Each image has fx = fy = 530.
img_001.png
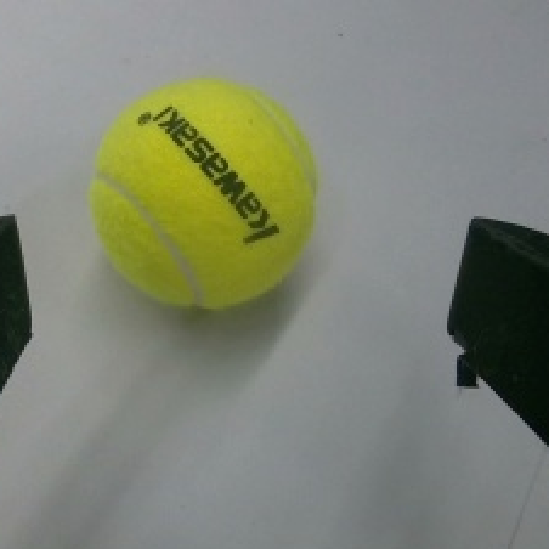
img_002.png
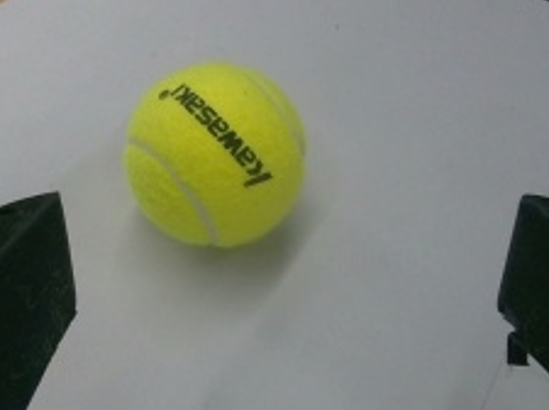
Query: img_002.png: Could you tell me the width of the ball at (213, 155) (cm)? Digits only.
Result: 6.2
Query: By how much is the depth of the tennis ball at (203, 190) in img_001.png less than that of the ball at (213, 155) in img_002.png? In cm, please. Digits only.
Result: 4.0
